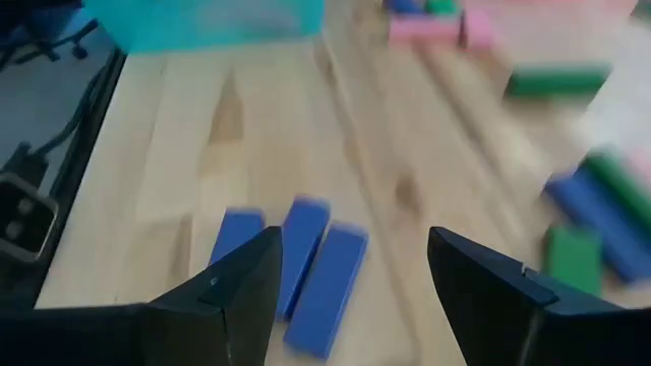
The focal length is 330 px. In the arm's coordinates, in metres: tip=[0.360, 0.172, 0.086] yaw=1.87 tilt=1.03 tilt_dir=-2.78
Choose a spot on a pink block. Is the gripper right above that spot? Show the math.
Pink block: pixel (419, 28)
Where the gripper would land: (370, 322)
Offset right in the image ≈ 0.072 m
Offset up in the image ≈ 0.293 m
Image right, in the arm's axes = (cos(yaw), sin(yaw)) = (cos(1.87), sin(1.87)) = (-0.295, 0.956)
Image up, in the arm's axes = (-sin(yaw), cos(yaw)) = (-0.956, -0.295)
Move = offset right * image right + offset up * image up = 0.072 * (-0.295, 0.956) + 0.293 * (-0.956, -0.295) = (-0.301, -0.018) m
Target = tip + move = (0.360, 0.172) + (-0.301, -0.018) = (0.059, 0.154) m
Distance to move = sqrt((-0.301)^2 + (-0.018)^2) = 0.302 m
Lined up (within 0.02 m)? 0.302 >= 0.02, so no
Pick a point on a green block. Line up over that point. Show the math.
Green block: pixel (573, 265)
Where the gripper would land: (370, 322)
Offset right in the image ≈ 0.115 m
Offset up in the image ≈ 0.024 m
Image right, in the arm's axes = (cos(yaw), sin(yaw)) = (cos(1.87), sin(1.87)) = (-0.295, 0.956)
Image up, in the arm's axes = (-sin(yaw), cos(yaw)) = (-0.956, -0.295)
Move = offset right * image right + offset up * image up = 0.115 * (-0.295, 0.956) + 0.024 * (-0.956, -0.295) = (-0.057, 0.103) m
Target = tip + move = (0.360, 0.172) + (-0.057, 0.103) = (0.303, 0.275) m
Distance to move = sqrt((-0.057)^2 + 0.103^2) = 0.118 m
Lined up already (within 0.02 m)? 0.118 >= 0.02, so no
